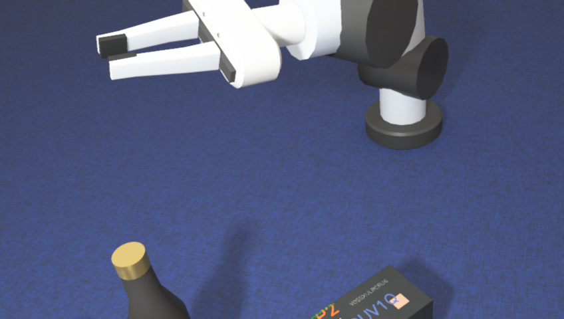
[request] Tell me the distance from the viewpoint to the point at [65, 135].
[reply] 112.6 cm
[request] Camera-to-point at [386, 79] range?
[reply] 87.2 cm
[request] Tell me the distance from the viewpoint to the point at [385, 107].
[reply] 92.4 cm
[request] In terms of distance from the camera, does the point at [399, 147] exceed the point at [373, 254]?
[reply] Yes
[request] How far is the point at [118, 73] from where the picture was taken?
[reply] 47.7 cm
[request] Say the depth of the point at [374, 290].
[reply] 57.9 cm
[request] What is the Euclidean distance between the point at [386, 79] and the point at [374, 290]?
[reply] 40.4 cm
[request] What is the direct line distance between the point at [385, 107] and the point at [399, 147]?
[reply] 7.2 cm
